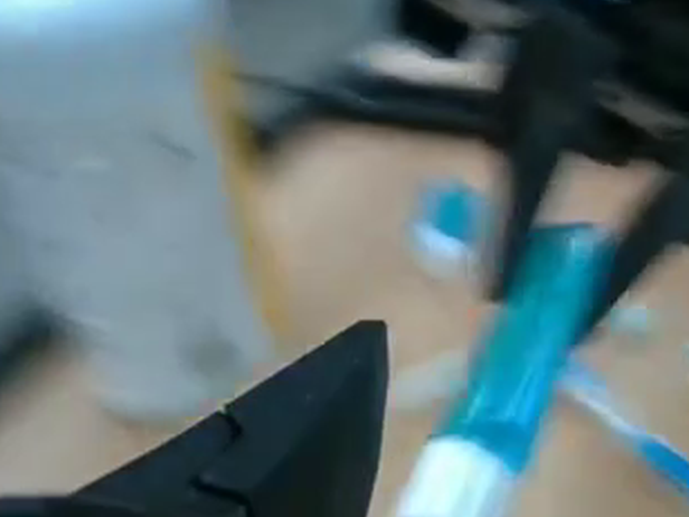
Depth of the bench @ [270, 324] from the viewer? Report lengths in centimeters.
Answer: no bench visible
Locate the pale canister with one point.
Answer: [90, 168]
